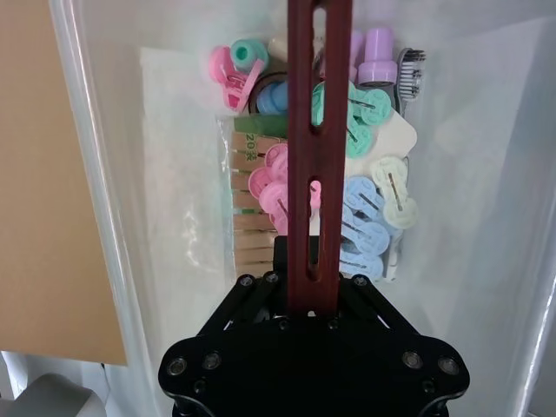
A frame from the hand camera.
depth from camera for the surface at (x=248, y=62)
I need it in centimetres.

25.0 centimetres

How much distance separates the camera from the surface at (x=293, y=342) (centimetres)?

11.7 centimetres

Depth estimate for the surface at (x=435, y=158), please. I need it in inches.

11.4 inches

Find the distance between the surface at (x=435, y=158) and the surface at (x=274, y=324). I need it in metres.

0.230 metres

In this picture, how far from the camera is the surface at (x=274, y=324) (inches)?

4.9 inches

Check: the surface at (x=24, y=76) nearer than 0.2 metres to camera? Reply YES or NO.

NO

